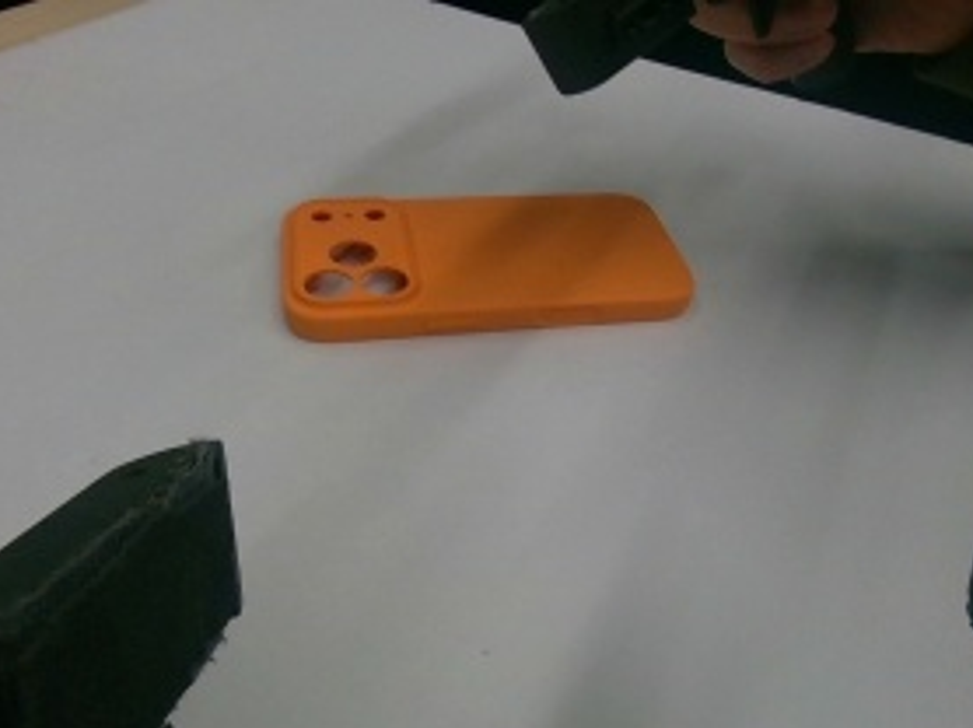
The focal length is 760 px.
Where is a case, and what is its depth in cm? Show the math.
Location: (484, 264)
Edge pixels: (281, 270), (683, 264)
Size in pixels = sqrt((683 - 281)^2 + (270 - 264)^2) = 402 px
Real size ≈ 15.2 cm
Depth = focal length * real size / size in pixels = 760 * 15.2 / 402 = 28.7 cm
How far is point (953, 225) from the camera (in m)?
0.37
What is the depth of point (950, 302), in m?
0.32
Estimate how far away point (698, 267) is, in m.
0.32
